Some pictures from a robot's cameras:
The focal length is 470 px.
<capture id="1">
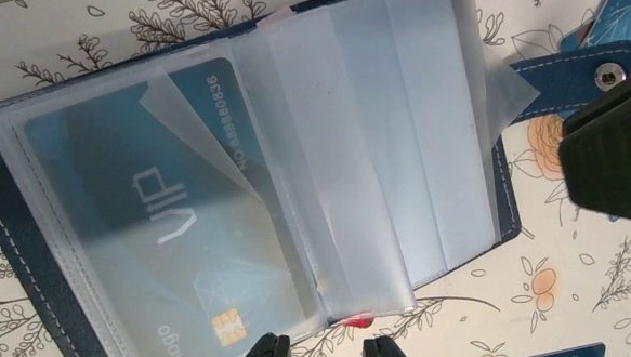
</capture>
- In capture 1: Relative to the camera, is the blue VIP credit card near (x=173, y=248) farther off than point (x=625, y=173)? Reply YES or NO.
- YES
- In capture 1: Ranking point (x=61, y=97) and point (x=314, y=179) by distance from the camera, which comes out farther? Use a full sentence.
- In terms of distance to the camera, between point (x=61, y=97) and point (x=314, y=179) the larger belongs to point (x=314, y=179).
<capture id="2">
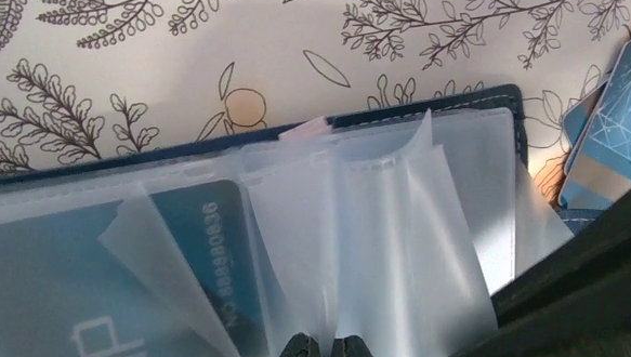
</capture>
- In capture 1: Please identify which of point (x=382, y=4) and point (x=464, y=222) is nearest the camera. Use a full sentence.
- Measured from the camera, the closer of point (x=382, y=4) and point (x=464, y=222) is point (x=382, y=4).
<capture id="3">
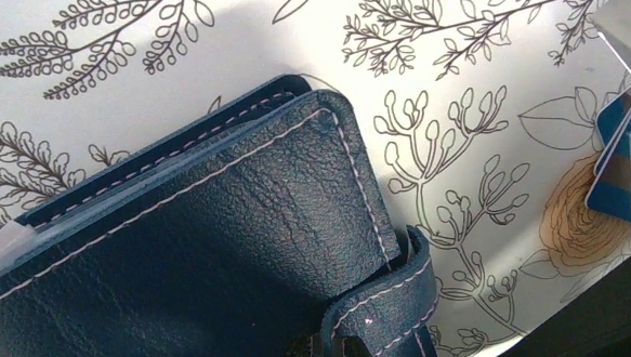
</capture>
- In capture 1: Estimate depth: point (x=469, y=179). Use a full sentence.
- From where the picture was taken, point (x=469, y=179) is about 160mm away.
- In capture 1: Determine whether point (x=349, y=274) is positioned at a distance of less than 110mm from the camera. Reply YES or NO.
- NO
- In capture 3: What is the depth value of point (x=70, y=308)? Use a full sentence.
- Point (x=70, y=308) has a depth from the camera of 79mm.
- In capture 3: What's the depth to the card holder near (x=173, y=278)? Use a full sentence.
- From the lens, the card holder near (x=173, y=278) is about 84mm away.
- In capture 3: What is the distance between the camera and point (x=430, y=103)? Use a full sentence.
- Point (x=430, y=103) appears at a camera distance of 108mm.
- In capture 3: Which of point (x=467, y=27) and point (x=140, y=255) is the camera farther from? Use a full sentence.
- Between point (x=467, y=27) and point (x=140, y=255), the greater distance from the camera belongs to point (x=467, y=27).
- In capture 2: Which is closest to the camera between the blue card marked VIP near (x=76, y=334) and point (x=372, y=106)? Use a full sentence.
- Between the blue card marked VIP near (x=76, y=334) and point (x=372, y=106), the one more in the foreground is the blue card marked VIP near (x=76, y=334).
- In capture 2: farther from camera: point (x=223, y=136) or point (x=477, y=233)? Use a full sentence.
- Given point (x=223, y=136) and point (x=477, y=233), the farther one from the lens is point (x=477, y=233).
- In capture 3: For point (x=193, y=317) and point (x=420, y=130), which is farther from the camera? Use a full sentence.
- Given point (x=193, y=317) and point (x=420, y=130), the farther one from the lens is point (x=420, y=130).
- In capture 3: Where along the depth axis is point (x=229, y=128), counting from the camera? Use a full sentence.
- As far as I can tell, point (x=229, y=128) is 92mm from the camera.
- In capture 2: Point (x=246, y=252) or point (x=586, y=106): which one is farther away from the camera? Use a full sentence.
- As for point (x=246, y=252) and point (x=586, y=106), the farther away is point (x=586, y=106).
